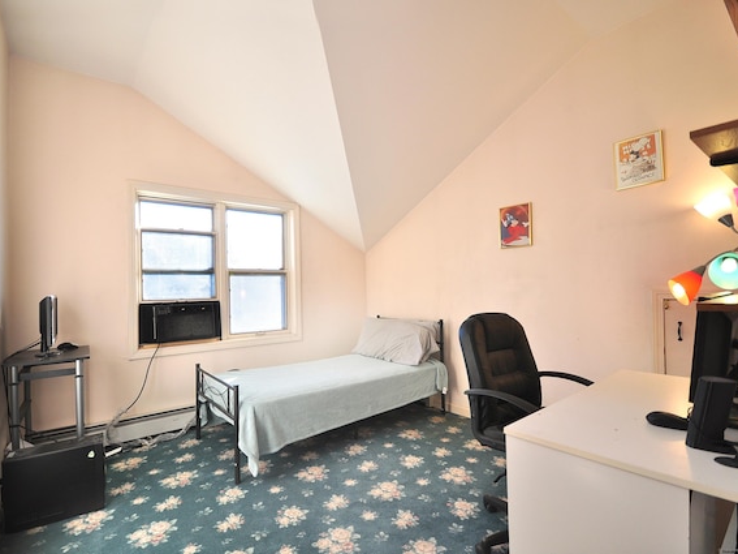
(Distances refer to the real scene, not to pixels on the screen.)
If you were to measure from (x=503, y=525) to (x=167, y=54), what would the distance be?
3826 millimetres

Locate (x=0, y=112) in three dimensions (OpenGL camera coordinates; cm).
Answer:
(-249, 111, -234)

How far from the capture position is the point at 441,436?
313 centimetres

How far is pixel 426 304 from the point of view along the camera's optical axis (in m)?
3.94

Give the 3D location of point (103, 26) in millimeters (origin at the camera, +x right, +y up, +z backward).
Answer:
(-1890, 1775, -2506)

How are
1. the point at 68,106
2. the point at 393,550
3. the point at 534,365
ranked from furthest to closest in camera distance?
1. the point at 68,106
2. the point at 534,365
3. the point at 393,550

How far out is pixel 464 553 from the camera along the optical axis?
177 centimetres

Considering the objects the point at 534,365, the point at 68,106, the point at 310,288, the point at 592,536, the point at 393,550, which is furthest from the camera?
the point at 310,288

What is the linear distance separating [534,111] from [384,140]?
1265 millimetres

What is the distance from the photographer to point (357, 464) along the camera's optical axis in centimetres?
262

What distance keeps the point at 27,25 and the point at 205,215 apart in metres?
1.76

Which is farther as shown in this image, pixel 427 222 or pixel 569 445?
pixel 427 222

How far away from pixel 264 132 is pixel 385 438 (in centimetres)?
279

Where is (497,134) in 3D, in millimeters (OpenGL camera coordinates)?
(1138, 1266, -3338)

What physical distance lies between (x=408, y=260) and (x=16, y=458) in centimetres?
343

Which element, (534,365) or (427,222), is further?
(427,222)

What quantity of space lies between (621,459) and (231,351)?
323 cm

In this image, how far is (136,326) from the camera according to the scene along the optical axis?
10.1 feet

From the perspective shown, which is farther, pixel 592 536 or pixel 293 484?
pixel 293 484

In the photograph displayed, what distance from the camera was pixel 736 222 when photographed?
2270 millimetres

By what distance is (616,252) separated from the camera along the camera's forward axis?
271cm

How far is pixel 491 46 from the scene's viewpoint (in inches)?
103

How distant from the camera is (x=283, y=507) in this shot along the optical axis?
6.89 ft
